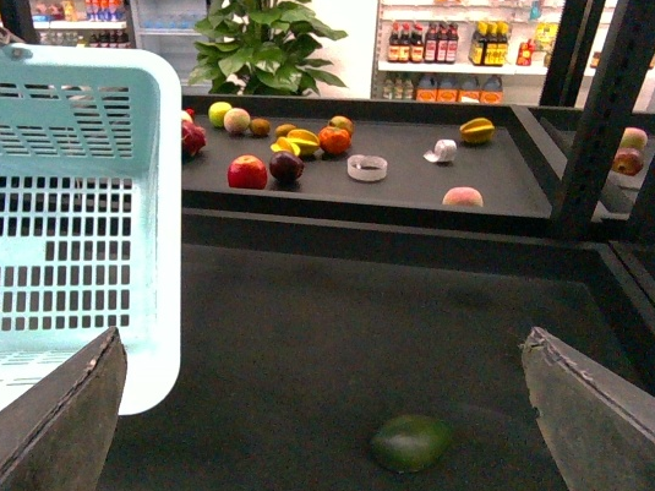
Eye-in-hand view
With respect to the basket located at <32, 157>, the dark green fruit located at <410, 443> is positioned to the right in the frame.
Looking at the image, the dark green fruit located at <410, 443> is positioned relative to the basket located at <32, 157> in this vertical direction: down.
